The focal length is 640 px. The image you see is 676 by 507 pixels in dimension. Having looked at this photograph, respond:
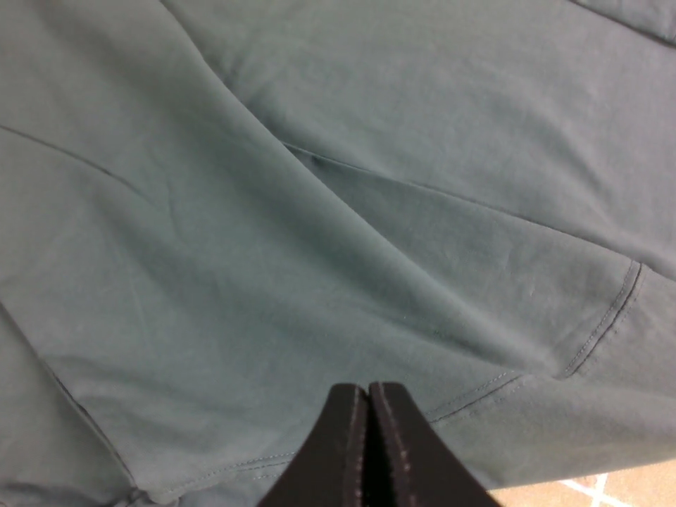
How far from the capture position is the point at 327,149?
1.055 ft

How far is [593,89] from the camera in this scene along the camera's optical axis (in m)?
0.324

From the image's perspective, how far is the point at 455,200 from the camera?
1.001 ft

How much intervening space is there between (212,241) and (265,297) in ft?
0.130

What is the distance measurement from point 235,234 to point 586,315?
164 millimetres

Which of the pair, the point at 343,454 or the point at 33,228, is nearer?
the point at 343,454

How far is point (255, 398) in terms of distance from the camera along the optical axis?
276mm

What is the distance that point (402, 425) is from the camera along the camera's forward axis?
0.312 ft

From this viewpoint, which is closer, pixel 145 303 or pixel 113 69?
pixel 145 303

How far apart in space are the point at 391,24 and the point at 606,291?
0.177 m

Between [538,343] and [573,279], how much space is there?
3.4 centimetres

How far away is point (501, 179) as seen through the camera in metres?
0.308

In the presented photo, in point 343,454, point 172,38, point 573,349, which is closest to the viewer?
point 343,454

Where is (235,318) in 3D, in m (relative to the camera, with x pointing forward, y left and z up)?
(0.290, 0.046, -0.030)

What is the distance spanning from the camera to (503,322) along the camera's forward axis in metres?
0.279

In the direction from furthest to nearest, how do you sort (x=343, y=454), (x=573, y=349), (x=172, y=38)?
(x=172, y=38), (x=573, y=349), (x=343, y=454)

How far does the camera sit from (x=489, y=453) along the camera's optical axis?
256mm

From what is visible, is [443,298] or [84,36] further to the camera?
[84,36]

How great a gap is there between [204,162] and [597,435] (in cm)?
22.0

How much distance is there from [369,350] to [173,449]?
93 millimetres

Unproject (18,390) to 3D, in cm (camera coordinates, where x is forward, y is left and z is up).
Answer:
(28.3, 14.0, -6.0)

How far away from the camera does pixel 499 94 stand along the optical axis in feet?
1.068

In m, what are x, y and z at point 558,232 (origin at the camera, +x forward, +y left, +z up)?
(0.294, -0.101, 0.010)
